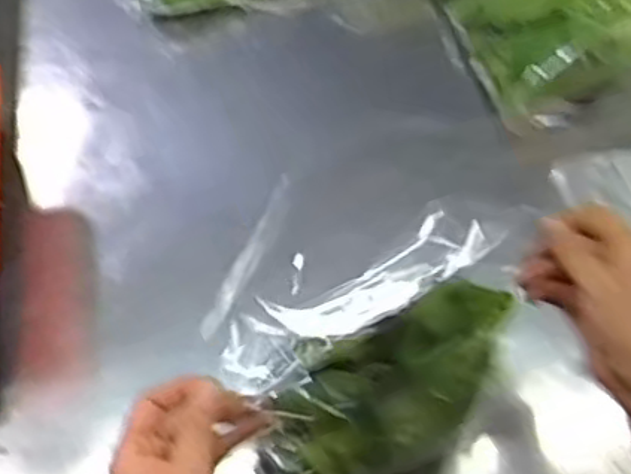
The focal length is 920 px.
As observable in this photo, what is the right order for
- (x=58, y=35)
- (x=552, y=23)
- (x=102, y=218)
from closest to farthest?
(x=552, y=23), (x=102, y=218), (x=58, y=35)

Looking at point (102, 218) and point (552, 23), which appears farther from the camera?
point (102, 218)

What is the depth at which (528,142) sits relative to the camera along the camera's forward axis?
74.6cm

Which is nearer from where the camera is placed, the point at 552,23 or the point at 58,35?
the point at 552,23

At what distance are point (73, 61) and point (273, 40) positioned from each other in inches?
7.42

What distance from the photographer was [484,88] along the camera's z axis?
765 mm

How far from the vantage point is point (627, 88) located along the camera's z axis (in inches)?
28.76

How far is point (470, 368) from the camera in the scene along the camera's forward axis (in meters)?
0.54

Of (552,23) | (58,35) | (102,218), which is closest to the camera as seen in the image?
(552,23)

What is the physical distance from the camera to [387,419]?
53.7cm

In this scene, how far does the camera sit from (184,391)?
0.51m

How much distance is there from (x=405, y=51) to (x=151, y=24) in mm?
229

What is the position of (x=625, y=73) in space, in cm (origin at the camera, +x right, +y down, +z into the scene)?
(25.1, -13.2, 72.7)

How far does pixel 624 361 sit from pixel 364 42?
0.45m

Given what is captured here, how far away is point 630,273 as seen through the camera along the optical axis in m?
0.53

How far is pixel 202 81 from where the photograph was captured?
841 millimetres

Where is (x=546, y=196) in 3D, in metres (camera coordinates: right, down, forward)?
(0.192, -0.034, 0.750)

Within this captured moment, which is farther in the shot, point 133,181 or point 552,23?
point 133,181

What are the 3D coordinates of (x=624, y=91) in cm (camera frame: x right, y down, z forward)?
(25.1, -11.8, 73.0)

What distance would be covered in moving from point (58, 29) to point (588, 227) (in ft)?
1.83

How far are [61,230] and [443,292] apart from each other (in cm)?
38.0

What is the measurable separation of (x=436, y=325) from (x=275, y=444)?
0.11 metres

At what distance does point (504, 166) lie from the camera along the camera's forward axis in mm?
763
